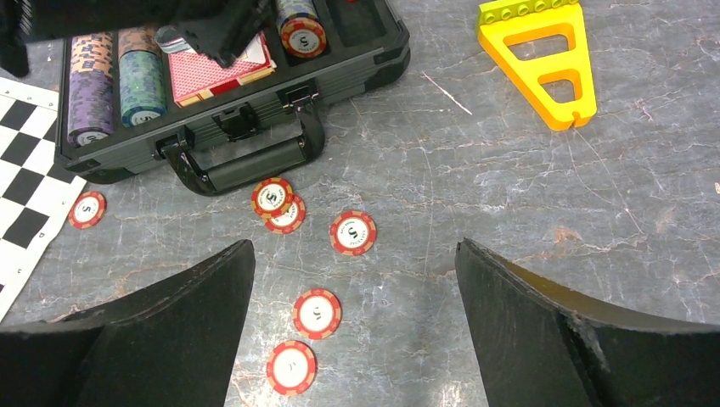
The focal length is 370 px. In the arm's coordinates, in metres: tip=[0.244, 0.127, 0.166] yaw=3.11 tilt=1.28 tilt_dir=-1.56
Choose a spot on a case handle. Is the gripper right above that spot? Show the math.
Case handle: at (268, 161)
Going straight down, the gripper lands at: (387, 299)
Error right in the image ≈ -0.102 m
Error up in the image ≈ 0.121 m
Image right, in the arm's axes = (cos(yaw), sin(yaw)) = (cos(3.11), sin(3.11)) = (-1.000, 0.032)
Image up, in the arm's axes = (-sin(yaw), cos(yaw)) = (-0.032, -1.000)
Move = error right * image right + error up * image up = -0.102 * (-1.000, 0.032) + 0.121 * (-0.032, -1.000) = (0.098, -0.124) m
Target = tip + move = (0.244, 0.127) + (0.098, -0.124) = (0.342, 0.003) m
Distance to move = sqrt(0.098^2 + (-0.124)^2) = 0.158 m
Lined up (within 0.02 m)? 0.158 >= 0.02, so no
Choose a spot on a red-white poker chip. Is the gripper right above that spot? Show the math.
Red-white poker chip: at (291, 369)
Going straight down, the gripper lands at: (387, 299)
Error right in the image ≈ -0.075 m
Error up in the image ≈ -0.052 m
Image right, in the arm's axes = (cos(yaw), sin(yaw)) = (cos(3.11), sin(3.11)) = (-1.000, 0.032)
Image up, in the arm's axes = (-sin(yaw), cos(yaw)) = (-0.032, -1.000)
Move = error right * image right + error up * image up = -0.075 * (-1.000, 0.032) + (-0.052) * (-0.032, -1.000) = (0.077, 0.050) m
Target = tip + move = (0.244, 0.127) + (0.077, 0.050) = (0.321, 0.177) m
Distance to move = sqrt(0.077^2 + 0.050^2) = 0.092 m
Lined up (within 0.02 m)? 0.092 >= 0.02, so no
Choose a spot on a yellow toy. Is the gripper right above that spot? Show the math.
Yellow toy: at (516, 21)
Going straight down, the gripper lands at: (387, 299)
Error right in the image ≈ 0.136 m
Error up in the image ≈ 0.256 m
Image right, in the arm's axes = (cos(yaw), sin(yaw)) = (cos(3.11), sin(3.11)) = (-1.000, 0.032)
Image up, in the arm's axes = (-sin(yaw), cos(yaw)) = (-0.032, -1.000)
Move = error right * image right + error up * image up = 0.136 * (-1.000, 0.032) + 0.256 * (-0.032, -1.000) = (-0.144, -0.252) m
Target = tip + move = (0.244, 0.127) + (-0.144, -0.252) = (0.100, -0.125) m
Distance to move = sqrt((-0.144)^2 + (-0.252)^2) = 0.290 m
Lined up (within 0.02 m)? 0.290 >= 0.02, so no
